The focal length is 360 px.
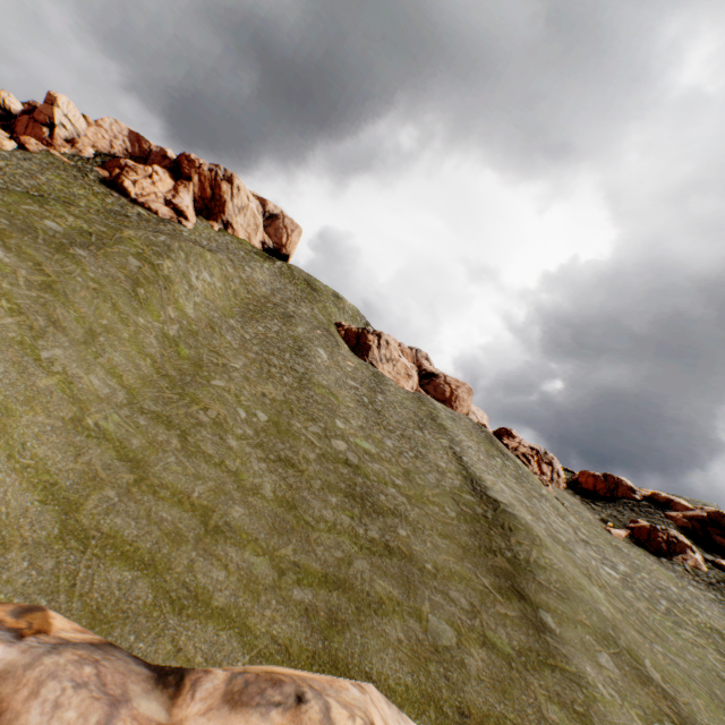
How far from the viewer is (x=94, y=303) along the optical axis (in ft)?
61.8

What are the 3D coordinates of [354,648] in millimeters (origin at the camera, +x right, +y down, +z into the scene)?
(-268, 9006, 11414)

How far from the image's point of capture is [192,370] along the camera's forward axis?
22312 mm

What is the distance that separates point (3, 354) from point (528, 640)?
22.3 metres

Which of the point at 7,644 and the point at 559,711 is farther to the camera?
the point at 559,711

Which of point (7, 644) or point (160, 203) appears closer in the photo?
point (7, 644)

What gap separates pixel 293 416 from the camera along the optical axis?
25438 millimetres

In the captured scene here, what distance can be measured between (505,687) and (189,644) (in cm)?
1052

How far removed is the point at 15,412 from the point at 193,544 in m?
6.74

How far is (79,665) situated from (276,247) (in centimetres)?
7618

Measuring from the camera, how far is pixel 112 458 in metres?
13.0

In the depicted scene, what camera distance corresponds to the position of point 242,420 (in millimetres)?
21344

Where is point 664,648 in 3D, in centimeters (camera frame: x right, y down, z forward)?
(1707, 1618, 2050)

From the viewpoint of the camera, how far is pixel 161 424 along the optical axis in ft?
53.8

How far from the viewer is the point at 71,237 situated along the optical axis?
22.5 m

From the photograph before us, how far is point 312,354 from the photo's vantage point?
38.6m

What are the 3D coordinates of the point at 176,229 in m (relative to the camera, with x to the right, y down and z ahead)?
(-27.23, -19.45, 52.97)

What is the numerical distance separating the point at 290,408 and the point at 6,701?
21.8m

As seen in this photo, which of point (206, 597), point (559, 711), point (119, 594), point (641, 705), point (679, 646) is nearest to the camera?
point (119, 594)

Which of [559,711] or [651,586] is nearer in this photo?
[559,711]

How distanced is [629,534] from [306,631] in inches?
1902

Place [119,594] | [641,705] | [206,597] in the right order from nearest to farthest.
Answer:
[119,594]
[206,597]
[641,705]

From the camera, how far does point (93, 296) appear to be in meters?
19.1
